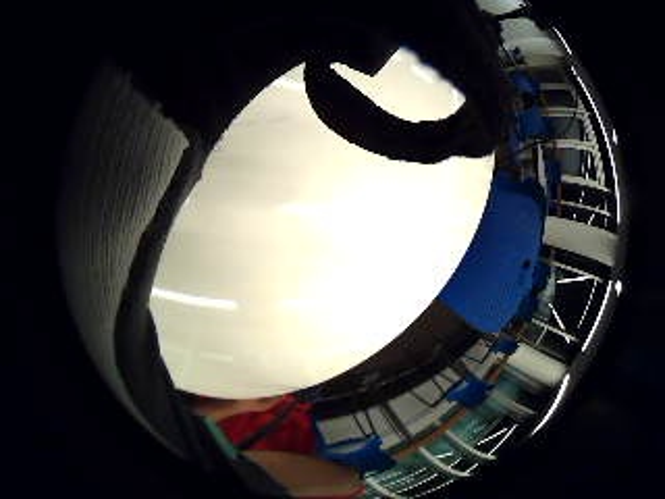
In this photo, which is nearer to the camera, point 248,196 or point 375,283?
point 248,196

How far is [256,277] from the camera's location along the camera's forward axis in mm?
92

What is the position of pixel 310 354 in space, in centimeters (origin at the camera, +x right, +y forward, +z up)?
(-2.5, 12.5, -10.8)

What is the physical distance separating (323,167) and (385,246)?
7.4 cm

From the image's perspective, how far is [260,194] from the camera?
8.0cm

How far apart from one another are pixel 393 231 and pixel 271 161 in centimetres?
9.8

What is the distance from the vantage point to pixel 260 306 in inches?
3.83

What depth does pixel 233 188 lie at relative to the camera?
7.3 centimetres

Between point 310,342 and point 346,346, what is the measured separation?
40 millimetres

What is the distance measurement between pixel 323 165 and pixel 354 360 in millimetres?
194

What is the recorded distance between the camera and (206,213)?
0.07 m

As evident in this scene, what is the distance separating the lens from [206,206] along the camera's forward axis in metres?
0.07

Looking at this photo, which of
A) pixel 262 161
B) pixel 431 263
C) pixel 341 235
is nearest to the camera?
pixel 262 161

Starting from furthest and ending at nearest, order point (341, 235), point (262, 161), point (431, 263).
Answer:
point (431, 263)
point (341, 235)
point (262, 161)

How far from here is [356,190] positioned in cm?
10.0

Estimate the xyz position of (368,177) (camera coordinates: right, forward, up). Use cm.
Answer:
(2.1, 10.1, 4.2)

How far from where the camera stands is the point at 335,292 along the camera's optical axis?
0.379 ft

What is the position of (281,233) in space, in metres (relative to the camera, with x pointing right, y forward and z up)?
(-0.034, 0.091, 0.004)

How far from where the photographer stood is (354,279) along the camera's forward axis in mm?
118

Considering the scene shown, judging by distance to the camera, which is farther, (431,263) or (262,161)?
(431,263)

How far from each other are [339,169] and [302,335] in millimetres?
130

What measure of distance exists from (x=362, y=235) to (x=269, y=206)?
6.5cm

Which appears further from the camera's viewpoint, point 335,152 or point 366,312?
point 366,312
